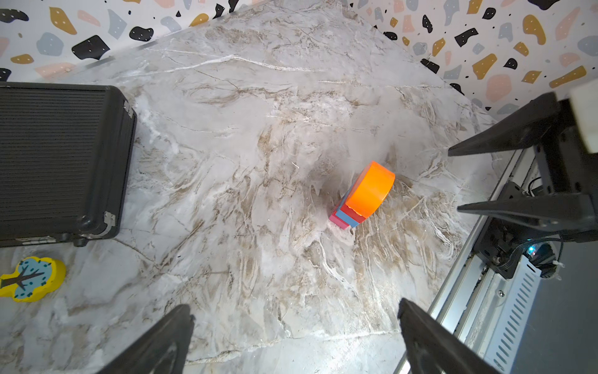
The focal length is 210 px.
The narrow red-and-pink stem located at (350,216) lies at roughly 0.276 metres from the camera.
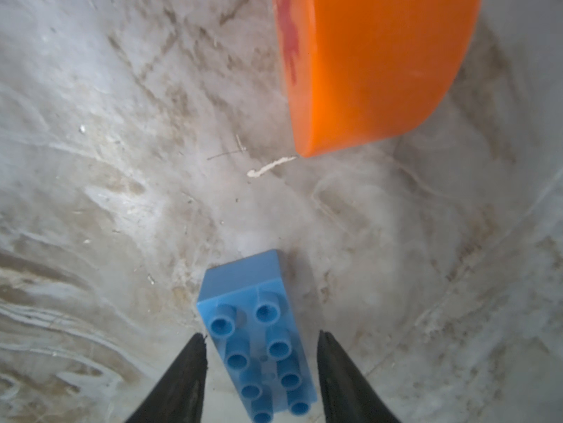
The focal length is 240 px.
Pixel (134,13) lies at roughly 0.067 metres from the camera.
